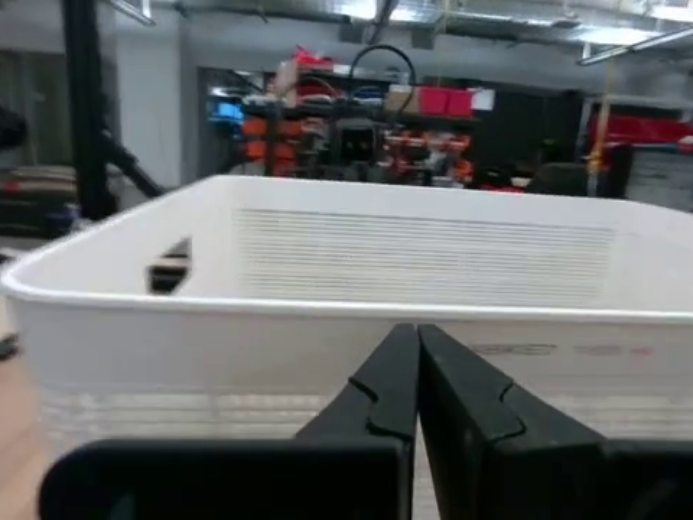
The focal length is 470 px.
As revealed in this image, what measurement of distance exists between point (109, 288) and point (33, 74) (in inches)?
215.50

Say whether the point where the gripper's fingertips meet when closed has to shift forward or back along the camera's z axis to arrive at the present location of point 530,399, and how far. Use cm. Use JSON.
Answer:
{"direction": "back", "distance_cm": 4.3}

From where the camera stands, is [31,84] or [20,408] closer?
[20,408]

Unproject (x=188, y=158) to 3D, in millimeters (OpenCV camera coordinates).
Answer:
(-1635, -1055, 4920)

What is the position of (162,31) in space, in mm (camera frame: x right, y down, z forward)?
(-1810, -2255, 4668)

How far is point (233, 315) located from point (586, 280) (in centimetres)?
38.7

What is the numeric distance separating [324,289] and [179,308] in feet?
0.95

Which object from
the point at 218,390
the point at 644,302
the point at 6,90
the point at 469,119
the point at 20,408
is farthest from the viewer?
the point at 6,90

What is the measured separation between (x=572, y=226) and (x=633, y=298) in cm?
7.8

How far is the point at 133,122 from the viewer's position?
4852 millimetres

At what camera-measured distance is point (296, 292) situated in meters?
0.39

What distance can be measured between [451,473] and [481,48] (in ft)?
16.80

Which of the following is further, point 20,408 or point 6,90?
point 6,90

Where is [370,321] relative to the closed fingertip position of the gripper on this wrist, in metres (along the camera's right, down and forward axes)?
(-0.010, -0.004, 0.002)

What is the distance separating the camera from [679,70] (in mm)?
4340

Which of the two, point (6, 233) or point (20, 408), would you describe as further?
point (6, 233)

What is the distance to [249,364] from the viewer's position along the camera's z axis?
0.11 meters

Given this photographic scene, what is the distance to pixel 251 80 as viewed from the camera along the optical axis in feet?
15.59

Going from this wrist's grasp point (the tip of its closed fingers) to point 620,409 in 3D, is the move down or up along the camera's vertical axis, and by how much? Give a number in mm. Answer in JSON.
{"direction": "down", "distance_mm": 23}

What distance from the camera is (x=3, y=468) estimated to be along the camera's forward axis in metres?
0.37

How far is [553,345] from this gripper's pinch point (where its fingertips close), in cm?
3.9

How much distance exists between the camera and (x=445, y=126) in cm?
215.7

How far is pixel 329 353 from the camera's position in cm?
11.2

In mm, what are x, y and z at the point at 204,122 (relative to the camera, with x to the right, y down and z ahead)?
(-1453, -1413, 4854)

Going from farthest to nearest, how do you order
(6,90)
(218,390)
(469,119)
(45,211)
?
(6,90), (45,211), (469,119), (218,390)

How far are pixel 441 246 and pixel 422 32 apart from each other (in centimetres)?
474.0

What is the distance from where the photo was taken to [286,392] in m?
0.12
